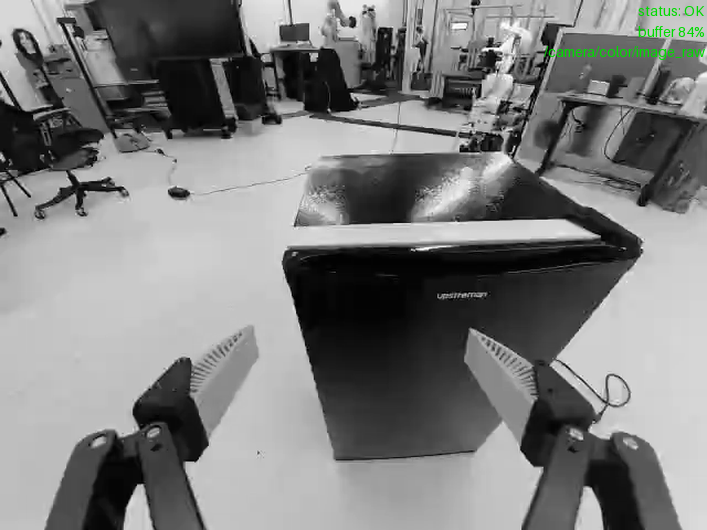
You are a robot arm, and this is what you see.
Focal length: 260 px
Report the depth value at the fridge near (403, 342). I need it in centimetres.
44 centimetres.
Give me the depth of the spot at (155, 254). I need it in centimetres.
164 centimetres.
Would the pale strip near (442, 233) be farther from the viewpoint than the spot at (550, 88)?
No.
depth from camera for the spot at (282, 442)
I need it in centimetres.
86 centimetres.
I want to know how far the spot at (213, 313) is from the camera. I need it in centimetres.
128 centimetres.
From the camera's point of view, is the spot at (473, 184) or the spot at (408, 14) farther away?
The spot at (408, 14).
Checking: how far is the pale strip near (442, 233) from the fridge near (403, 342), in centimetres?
19 centimetres.
